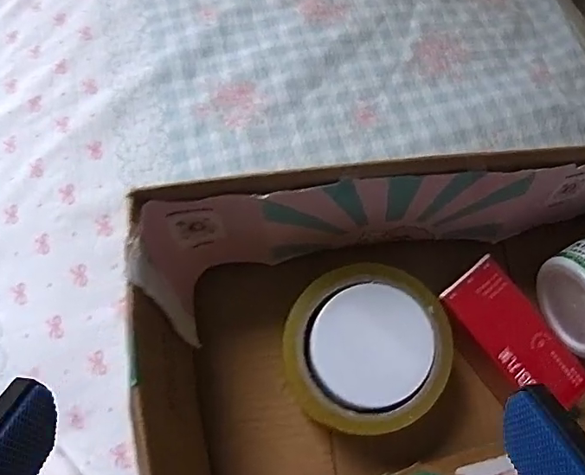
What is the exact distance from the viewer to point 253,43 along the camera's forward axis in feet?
1.330

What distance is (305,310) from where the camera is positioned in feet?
0.949

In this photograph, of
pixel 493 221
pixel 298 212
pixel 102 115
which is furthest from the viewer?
pixel 102 115

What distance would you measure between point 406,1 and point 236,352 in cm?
32.7

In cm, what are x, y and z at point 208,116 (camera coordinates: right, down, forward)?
(-6.1, -8.9, 38.1)

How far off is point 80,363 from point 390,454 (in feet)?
0.666

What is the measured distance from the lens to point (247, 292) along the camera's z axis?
32.7 cm

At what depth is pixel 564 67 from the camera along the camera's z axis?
1.318 ft

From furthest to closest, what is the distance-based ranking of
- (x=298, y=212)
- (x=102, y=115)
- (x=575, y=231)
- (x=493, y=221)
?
(x=102, y=115) > (x=575, y=231) > (x=493, y=221) > (x=298, y=212)

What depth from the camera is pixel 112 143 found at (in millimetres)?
373

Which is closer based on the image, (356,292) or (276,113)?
(356,292)

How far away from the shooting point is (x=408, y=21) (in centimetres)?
41.9

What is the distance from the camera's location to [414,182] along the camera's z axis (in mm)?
271

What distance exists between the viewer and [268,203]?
26.8cm

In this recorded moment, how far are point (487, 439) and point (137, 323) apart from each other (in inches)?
8.75

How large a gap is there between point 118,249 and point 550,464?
0.311 meters

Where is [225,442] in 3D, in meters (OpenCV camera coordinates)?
(-0.039, 0.120, 0.294)

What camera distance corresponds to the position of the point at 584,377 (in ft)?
0.896

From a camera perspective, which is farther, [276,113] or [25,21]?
[25,21]

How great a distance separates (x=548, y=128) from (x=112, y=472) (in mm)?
397

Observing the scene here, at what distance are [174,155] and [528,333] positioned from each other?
10.33 inches

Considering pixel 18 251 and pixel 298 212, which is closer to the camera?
pixel 298 212

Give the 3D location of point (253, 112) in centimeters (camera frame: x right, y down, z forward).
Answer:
(-2.8, -9.1, 38.0)
